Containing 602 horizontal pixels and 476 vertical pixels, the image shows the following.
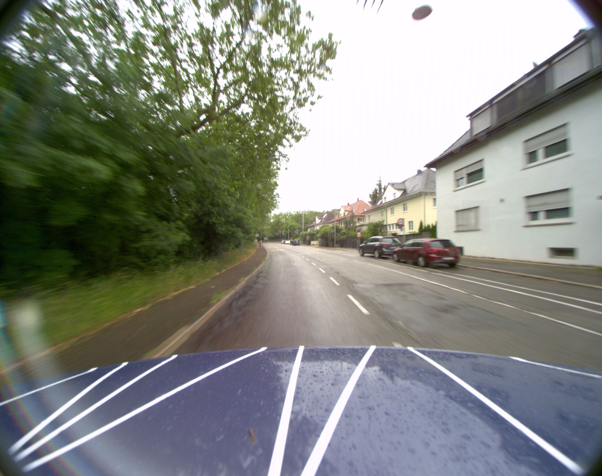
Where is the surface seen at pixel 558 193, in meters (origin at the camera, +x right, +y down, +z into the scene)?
(11.79, -2.13, 9.72)

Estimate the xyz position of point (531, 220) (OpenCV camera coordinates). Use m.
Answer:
(11.79, -1.01, 10.89)

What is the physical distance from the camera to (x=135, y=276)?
7.39 meters

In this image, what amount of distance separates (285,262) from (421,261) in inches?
359

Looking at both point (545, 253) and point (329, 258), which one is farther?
point (329, 258)

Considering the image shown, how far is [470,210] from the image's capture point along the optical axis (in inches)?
565

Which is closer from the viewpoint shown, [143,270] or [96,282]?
[96,282]

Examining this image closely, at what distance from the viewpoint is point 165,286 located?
18.3ft

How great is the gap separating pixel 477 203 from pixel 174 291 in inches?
681

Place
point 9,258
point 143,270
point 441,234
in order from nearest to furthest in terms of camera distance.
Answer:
1. point 9,258
2. point 143,270
3. point 441,234

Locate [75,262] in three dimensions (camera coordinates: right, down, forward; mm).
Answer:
(-7122, 682, 6647)

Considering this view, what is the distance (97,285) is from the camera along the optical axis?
6.45 meters

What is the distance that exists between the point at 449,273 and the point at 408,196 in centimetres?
2427

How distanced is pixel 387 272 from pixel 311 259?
26.0 feet

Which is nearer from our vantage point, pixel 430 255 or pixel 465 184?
pixel 430 255

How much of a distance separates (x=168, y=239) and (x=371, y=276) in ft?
24.7

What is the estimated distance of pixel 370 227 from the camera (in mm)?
37378

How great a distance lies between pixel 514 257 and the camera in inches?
454

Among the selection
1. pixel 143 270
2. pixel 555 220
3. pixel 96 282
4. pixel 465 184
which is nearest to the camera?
pixel 96 282

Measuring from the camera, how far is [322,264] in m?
13.7

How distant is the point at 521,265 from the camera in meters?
10.3

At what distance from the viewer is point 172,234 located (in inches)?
293

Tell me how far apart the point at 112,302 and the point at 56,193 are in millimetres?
2468
